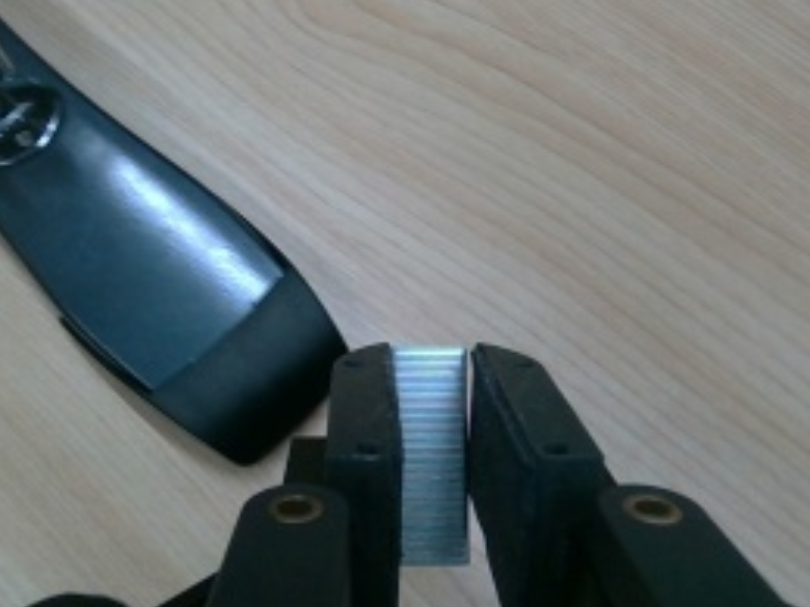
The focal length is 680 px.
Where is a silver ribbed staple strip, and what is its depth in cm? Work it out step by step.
Location: (425, 365)
Endpoints: (429, 350), (429, 564)
Span in the image = 564 − 350 = 214 px
True span ≈ 3.4 cm
Distance from the camera = focal length × true span / span in the image = 680 × 3.4 / 214 = 10.8 cm
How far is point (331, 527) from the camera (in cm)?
6.9
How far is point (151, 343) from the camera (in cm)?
15.7
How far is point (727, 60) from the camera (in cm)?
20.2
